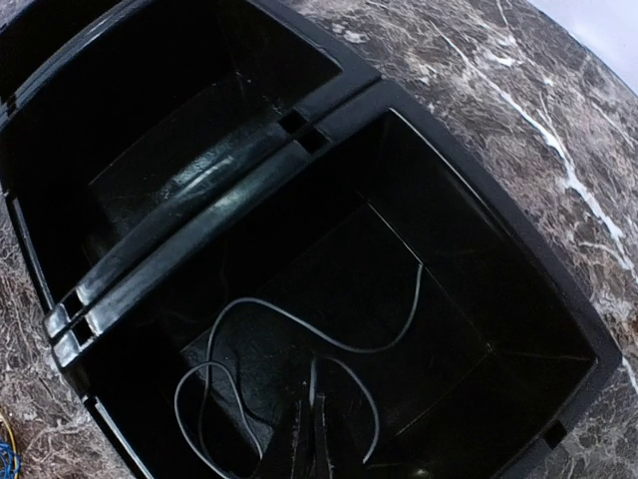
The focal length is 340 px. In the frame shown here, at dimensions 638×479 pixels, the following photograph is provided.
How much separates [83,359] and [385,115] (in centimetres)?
12.0

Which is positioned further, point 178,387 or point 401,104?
point 178,387

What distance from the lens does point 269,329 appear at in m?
0.156

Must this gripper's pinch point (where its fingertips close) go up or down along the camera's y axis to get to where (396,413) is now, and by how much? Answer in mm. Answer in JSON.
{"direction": "down", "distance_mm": 29}

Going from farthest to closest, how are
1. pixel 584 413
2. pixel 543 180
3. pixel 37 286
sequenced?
1. pixel 543 180
2. pixel 37 286
3. pixel 584 413

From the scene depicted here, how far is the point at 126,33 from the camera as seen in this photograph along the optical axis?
0.414ft

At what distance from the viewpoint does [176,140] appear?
0.617 feet

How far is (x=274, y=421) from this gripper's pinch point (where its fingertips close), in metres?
0.065

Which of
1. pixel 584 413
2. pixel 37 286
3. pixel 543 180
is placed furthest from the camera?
pixel 543 180

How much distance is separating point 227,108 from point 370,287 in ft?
0.431

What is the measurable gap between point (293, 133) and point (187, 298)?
0.210ft

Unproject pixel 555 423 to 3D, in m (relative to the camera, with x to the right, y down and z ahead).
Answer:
(0.070, 0.052, 0.070)

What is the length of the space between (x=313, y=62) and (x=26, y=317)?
23.0 centimetres

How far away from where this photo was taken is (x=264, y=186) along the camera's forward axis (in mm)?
92

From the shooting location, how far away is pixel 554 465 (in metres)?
0.128

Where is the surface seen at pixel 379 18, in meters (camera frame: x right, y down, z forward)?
(0.050, -0.158, 0.206)

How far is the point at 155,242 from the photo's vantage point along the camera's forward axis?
0.295 feet

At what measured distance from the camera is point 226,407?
0.149 metres

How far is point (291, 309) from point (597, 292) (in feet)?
0.583

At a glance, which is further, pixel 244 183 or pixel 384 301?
pixel 384 301

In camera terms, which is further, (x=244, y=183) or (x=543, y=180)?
(x=543, y=180)

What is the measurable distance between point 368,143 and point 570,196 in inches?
6.00

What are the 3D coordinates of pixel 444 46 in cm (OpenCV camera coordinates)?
(9.2, -13.3, 19.6)

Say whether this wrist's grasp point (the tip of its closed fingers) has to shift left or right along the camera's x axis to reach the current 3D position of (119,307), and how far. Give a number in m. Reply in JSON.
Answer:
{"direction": "left", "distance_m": 0.054}

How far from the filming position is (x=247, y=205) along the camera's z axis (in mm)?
91

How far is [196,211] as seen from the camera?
9.1 centimetres

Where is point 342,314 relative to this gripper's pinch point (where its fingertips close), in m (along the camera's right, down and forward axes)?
(0.015, -0.017, 0.063)
